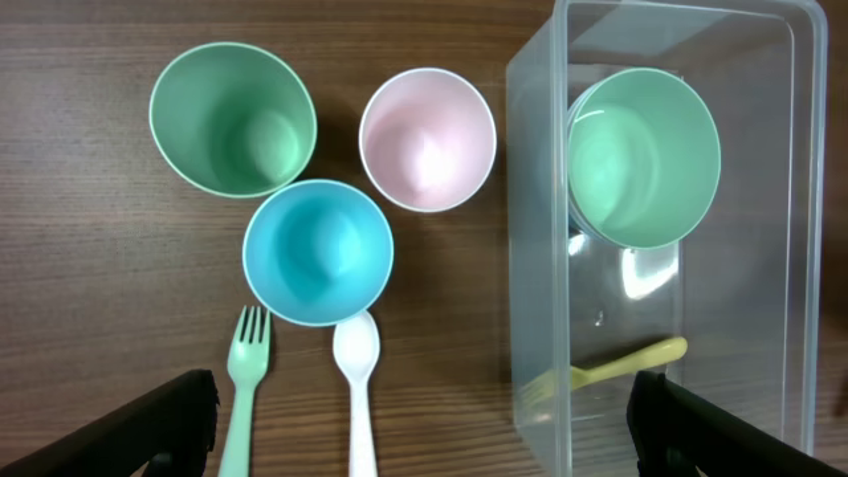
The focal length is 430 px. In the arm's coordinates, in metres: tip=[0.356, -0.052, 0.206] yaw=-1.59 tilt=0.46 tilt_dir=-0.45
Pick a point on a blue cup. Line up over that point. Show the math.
Blue cup: at (319, 244)
Spot straight below the gripper: (370, 291)
Gap right in the picture ≈ -0.028 m
Gap up in the picture ≈ 0.021 m
Picture right, in the arm's axes = (cos(yaw), sin(yaw)) = (cos(-1.59), sin(-1.59)) = (-0.019, -1.000)
Picture up, in the arm's axes = (-sin(yaw), cos(yaw)) = (1.000, -0.019)
Move = gap right * picture right + gap up * picture up = -0.028 * (-0.019, -1.000) + 0.021 * (1.000, -0.019) = (0.022, 0.028) m
Goal = tip + move = (0.356, -0.052) + (0.022, 0.028) = (0.378, -0.024) m
Distance to move = sqrt(0.022^2 + 0.028^2) = 0.036 m
Lined up before moving (within 0.02 m)? 0.036 >= 0.02, so no
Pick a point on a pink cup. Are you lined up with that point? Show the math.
Pink cup: at (428, 137)
Spot straight below the gripper: (370, 291)
Gap right in the picture ≈ 0.047 m
Gap up in the picture ≈ 0.099 m
Picture right, in the arm's axes = (cos(yaw), sin(yaw)) = (cos(-1.59), sin(-1.59)) = (-0.019, -1.000)
Picture up, in the arm's axes = (-sin(yaw), cos(yaw)) = (1.000, -0.019)
Move = gap right * picture right + gap up * picture up = 0.047 * (-0.019, -1.000) + 0.099 * (1.000, -0.019) = (0.098, -0.049) m
Goal = tip + move = (0.356, -0.052) + (0.098, -0.049) = (0.454, -0.101) m
Distance to move = sqrt(0.098^2 + (-0.049)^2) = 0.110 m
Lined up (within 0.02 m)? 0.110 >= 0.02, so no
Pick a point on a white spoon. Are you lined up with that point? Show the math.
White spoon: at (358, 337)
Spot straight below the gripper: (370, 291)
Gap right in the picture ≈ -0.002 m
Gap up in the picture ≈ -0.044 m
Picture right, in the arm's axes = (cos(yaw), sin(yaw)) = (cos(-1.59), sin(-1.59)) = (-0.019, -1.000)
Picture up, in the arm's axes = (-sin(yaw), cos(yaw)) = (1.000, -0.019)
Move = gap right * picture right + gap up * picture up = -0.002 * (-0.019, -1.000) + (-0.044) * (1.000, -0.019) = (-0.044, 0.003) m
Goal = tip + move = (0.356, -0.052) + (-0.044, 0.003) = (0.312, -0.049) m
Distance to move = sqrt((-0.044)^2 + 0.003^2) = 0.044 m
Lined up (within 0.02 m)? 0.044 >= 0.02, so no
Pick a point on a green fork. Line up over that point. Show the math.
Green fork: at (252, 338)
Spot straight below the gripper: (370, 291)
Gap right in the picture ≈ -0.074 m
Gap up in the picture ≈ -0.042 m
Picture right, in the arm's axes = (cos(yaw), sin(yaw)) = (cos(-1.59), sin(-1.59)) = (-0.019, -1.000)
Picture up, in the arm's axes = (-sin(yaw), cos(yaw)) = (1.000, -0.019)
Move = gap right * picture right + gap up * picture up = -0.074 * (-0.019, -1.000) + (-0.042) * (1.000, -0.019) = (-0.041, 0.075) m
Goal = tip + move = (0.356, -0.052) + (-0.041, 0.075) = (0.315, 0.023) m
Distance to move = sqrt((-0.041)^2 + 0.075^2) = 0.085 m
Lined up before moving (within 0.02 m)? 0.085 >= 0.02, so no
